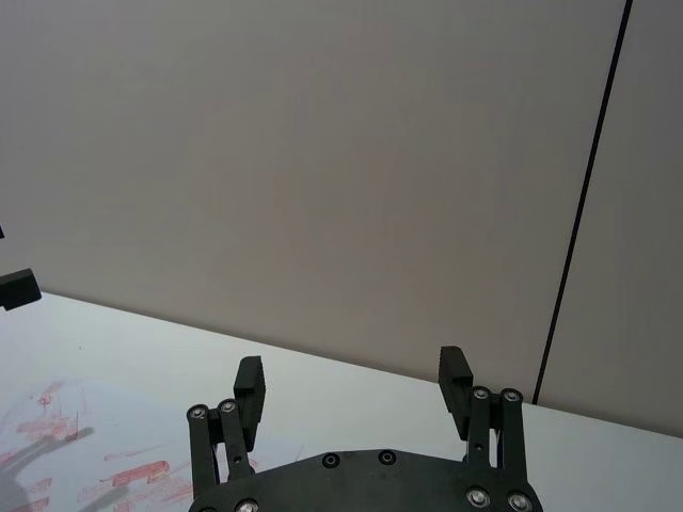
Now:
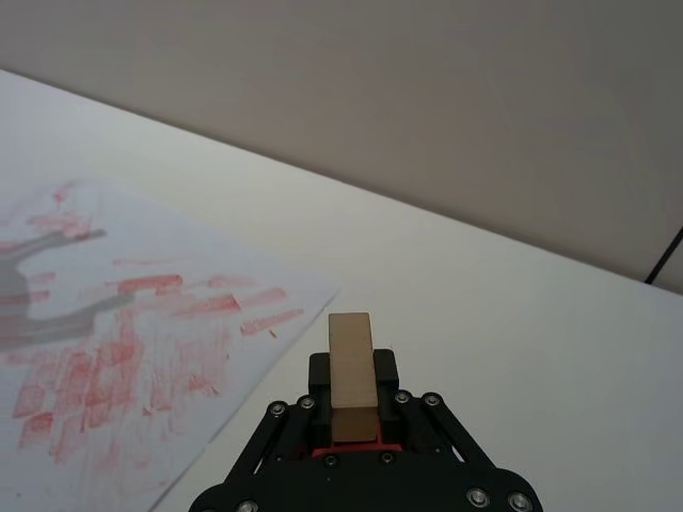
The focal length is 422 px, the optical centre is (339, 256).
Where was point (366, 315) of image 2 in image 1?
hidden
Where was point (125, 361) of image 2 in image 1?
out of view
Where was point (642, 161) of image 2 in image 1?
[503, 320]
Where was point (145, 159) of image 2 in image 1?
[119, 351]
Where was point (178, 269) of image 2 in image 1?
[164, 455]
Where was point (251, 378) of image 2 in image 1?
out of view
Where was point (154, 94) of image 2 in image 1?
[122, 289]
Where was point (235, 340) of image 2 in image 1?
out of view
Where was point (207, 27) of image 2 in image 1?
[172, 241]
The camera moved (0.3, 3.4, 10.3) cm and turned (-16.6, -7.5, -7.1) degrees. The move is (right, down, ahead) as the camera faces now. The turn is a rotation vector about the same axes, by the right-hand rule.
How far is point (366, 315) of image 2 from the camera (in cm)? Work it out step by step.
Match in image 1: hidden, so can't triangulate
Depth: about 17.2 cm
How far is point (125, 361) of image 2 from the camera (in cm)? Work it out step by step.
Match in image 1: out of view, so can't triangulate
Depth: about 24.2 cm
